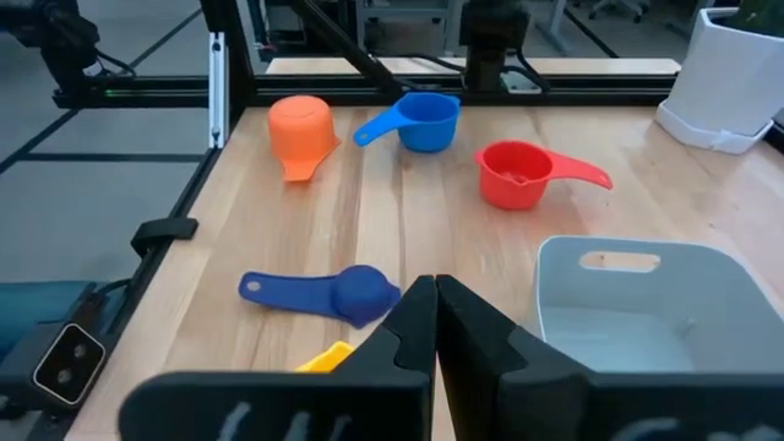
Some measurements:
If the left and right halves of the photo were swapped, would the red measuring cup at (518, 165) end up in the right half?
no
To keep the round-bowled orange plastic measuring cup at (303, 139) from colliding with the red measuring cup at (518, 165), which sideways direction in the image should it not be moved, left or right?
right
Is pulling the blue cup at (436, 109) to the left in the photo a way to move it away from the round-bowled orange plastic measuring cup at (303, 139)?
no
